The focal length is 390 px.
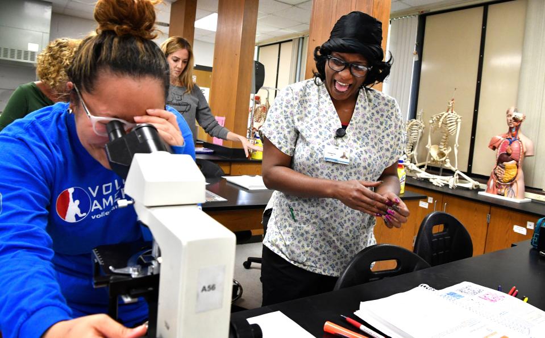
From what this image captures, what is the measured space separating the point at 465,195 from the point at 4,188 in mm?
3437

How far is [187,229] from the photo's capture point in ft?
1.39

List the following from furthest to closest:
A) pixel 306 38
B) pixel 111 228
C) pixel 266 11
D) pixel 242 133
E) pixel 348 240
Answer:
pixel 306 38, pixel 266 11, pixel 242 133, pixel 348 240, pixel 111 228

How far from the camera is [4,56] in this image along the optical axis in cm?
655

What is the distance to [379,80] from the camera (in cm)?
147

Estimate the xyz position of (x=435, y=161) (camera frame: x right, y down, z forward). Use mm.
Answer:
(1776, -87, 4246)

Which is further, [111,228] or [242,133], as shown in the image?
[242,133]

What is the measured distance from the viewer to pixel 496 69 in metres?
4.15

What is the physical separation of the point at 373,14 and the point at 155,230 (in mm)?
2283

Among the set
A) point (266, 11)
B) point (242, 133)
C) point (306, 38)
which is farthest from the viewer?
point (306, 38)

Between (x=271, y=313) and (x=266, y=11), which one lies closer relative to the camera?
(x=271, y=313)

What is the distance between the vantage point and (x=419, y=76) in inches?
194

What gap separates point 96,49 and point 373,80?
1.03 meters

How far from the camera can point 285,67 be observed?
7801mm

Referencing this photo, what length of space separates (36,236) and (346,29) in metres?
1.14

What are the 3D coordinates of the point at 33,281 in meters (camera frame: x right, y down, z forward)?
(-0.34, 0.16, 0.55)

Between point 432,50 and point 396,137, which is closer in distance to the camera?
point 396,137

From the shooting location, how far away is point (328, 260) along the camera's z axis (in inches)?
55.3

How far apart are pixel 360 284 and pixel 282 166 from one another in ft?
1.57

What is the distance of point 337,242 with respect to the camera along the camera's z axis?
1396 mm

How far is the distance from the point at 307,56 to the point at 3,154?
7.14 ft

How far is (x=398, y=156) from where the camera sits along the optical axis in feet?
4.92

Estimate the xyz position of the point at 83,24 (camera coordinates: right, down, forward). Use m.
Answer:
(-3.94, -3.03, 8.14)
